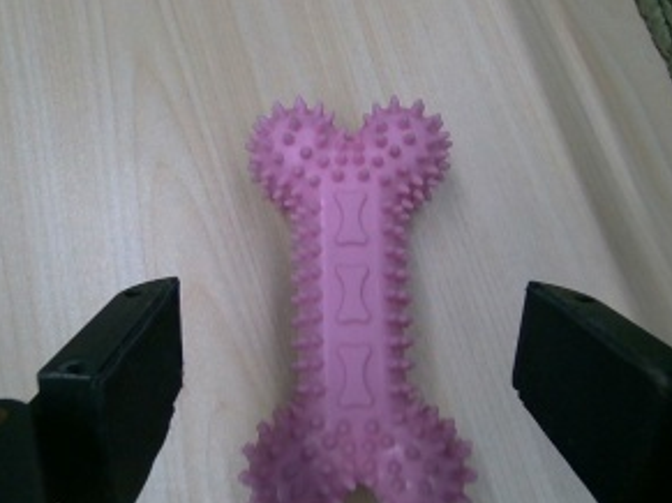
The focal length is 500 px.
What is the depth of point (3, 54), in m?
0.177
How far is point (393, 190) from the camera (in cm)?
13.9
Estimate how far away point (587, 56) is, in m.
0.174
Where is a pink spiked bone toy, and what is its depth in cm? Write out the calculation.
Location: (356, 434)
Edges: (351, 135), (358, 484)
Apparent size = sqrt((358 - 351)^2 + (484 - 135)^2) = 349 px
Real size ≈ 9.2 cm
Depth = focal length * real size / apparent size = 500 * 9.2 / 349 = 13.2 cm
